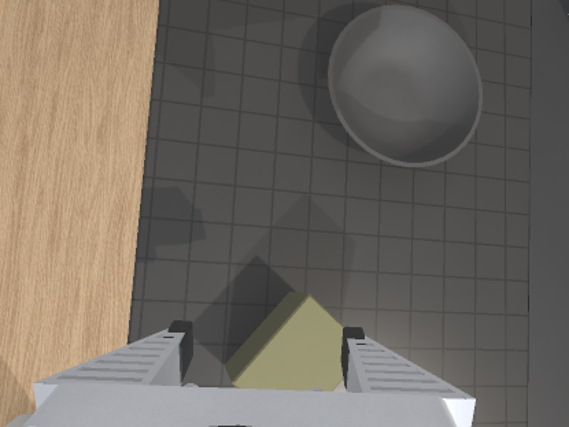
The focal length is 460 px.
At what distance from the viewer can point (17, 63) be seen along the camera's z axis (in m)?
1.205

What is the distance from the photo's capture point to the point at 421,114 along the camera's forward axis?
1.138ft

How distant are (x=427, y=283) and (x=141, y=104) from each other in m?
1.096

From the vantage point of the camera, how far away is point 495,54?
373mm

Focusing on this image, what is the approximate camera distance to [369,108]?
0.339m

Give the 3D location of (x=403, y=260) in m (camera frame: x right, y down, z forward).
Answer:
(0.088, 0.035, 0.331)

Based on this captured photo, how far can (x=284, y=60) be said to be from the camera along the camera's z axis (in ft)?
1.099

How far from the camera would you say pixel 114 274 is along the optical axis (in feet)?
3.856

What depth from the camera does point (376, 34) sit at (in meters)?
0.334

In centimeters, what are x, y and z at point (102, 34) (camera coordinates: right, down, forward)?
(-48.6, -47.6, 125.9)

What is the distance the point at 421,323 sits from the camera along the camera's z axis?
327mm

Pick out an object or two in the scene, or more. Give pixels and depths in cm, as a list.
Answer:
- block (291, 349): 25.1 cm
- bowl (405, 86): 34.7 cm
